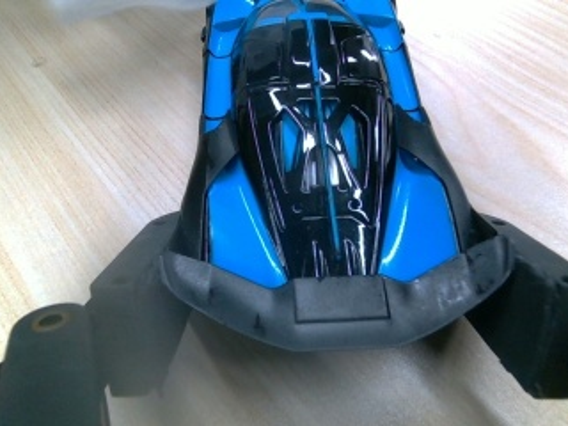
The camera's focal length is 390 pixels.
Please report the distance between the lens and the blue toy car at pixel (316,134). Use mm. 91 mm
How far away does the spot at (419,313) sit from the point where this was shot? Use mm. 69 mm
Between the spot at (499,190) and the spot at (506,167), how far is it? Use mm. 10 mm
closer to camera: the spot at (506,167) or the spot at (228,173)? the spot at (228,173)
